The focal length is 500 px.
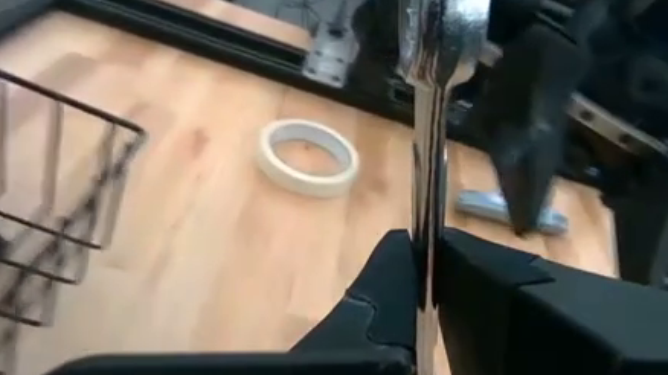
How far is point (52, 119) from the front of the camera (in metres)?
0.448

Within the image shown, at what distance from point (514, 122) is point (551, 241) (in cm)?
39.0

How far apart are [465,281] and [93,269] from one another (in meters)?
0.331

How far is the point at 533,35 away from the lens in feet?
0.596

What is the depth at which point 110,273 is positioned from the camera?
0.354 m

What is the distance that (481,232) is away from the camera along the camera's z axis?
0.503 meters

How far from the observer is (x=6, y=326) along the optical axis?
1.014 ft

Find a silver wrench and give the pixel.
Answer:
(430, 69)

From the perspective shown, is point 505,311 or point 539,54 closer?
point 505,311

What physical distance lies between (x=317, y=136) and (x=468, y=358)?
0.457 m

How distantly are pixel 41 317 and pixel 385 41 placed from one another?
41.8 centimetres

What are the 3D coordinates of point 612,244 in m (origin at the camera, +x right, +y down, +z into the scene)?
(0.333, 0.069, 0.561)

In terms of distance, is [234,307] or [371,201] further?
[371,201]

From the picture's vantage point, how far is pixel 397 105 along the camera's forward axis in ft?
2.014

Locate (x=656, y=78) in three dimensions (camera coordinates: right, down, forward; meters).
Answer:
(0.135, -0.045, 0.190)

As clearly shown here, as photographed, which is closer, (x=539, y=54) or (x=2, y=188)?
(x=539, y=54)

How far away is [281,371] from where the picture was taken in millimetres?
38

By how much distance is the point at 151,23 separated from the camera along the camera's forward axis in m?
0.593
